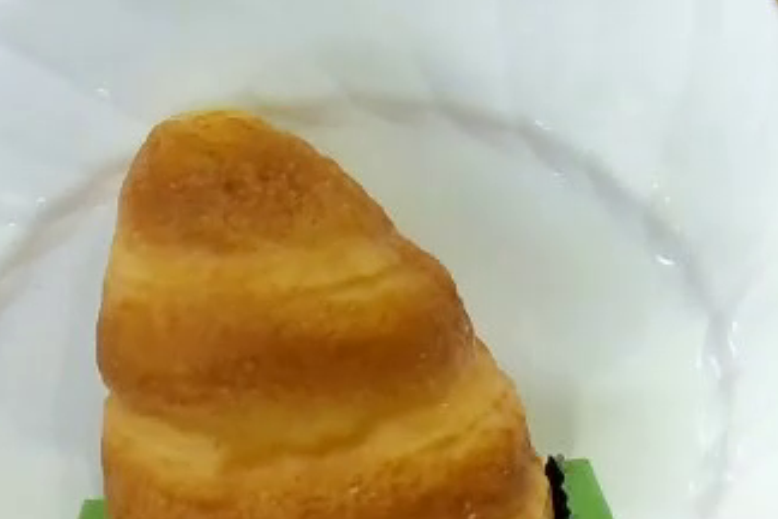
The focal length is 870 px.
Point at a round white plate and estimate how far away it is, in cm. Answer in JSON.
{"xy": [651, 169], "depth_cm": 12.3}
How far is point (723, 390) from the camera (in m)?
0.140
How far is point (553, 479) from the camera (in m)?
0.137
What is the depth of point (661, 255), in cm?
12.9
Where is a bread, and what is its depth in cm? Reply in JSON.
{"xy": [303, 484], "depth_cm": 10.7}
